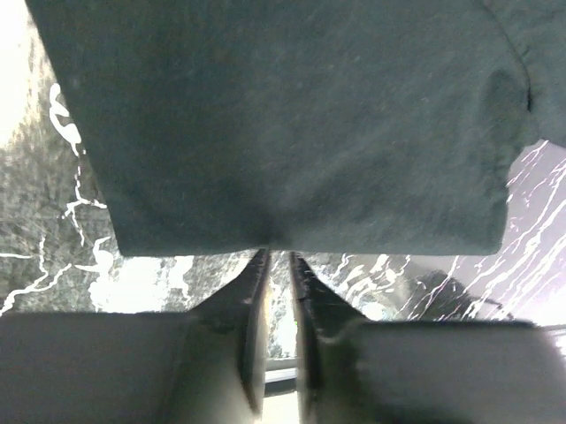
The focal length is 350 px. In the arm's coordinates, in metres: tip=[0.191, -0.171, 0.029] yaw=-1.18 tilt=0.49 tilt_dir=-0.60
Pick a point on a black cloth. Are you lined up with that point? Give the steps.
Black cloth: pixel (315, 125)
Spot straight below the gripper: (272, 247)
Offset right in the image: about 0.022 m
Offset up in the image: about 0.053 m
Image right, in the arm's axes = (cos(yaw), sin(yaw)) = (cos(-1.18), sin(-1.18)) = (0.381, -0.925)
Image up, in the arm's axes = (-sin(yaw), cos(yaw)) = (0.925, 0.381)
Move = offset right * image right + offset up * image up = 0.022 * (0.381, -0.925) + 0.053 * (0.925, 0.381) = (0.057, 0.000) m
Target = tip + move = (0.191, -0.171) + (0.057, 0.000) = (0.248, -0.171) m
Distance to move = sqrt(0.057^2 + 0.000^2) = 0.057 m
Lined up (within 0.02 m)? 0.057 >= 0.02, so no
